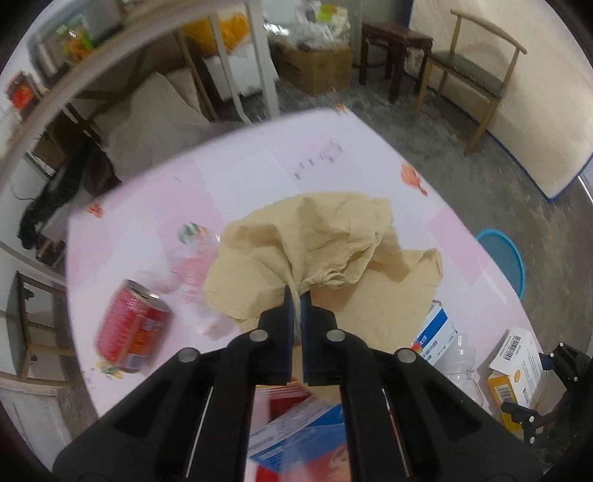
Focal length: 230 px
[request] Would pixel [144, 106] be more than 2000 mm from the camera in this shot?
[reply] No.
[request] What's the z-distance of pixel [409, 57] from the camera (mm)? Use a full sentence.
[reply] In camera coordinates, pixel [409, 57] has a depth of 827 mm.
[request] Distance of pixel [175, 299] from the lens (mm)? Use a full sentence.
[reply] From the lens, pixel [175, 299] is about 233 mm away.
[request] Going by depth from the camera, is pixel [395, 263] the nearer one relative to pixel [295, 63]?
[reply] Yes.
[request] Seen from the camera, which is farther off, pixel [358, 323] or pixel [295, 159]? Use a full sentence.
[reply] Checking pixel [358, 323] against pixel [295, 159], the farther from the camera turns out to be pixel [295, 159].
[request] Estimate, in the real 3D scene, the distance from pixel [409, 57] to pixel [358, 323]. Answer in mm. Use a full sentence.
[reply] Going straight from pixel [409, 57] to pixel [358, 323] covers 1360 mm.
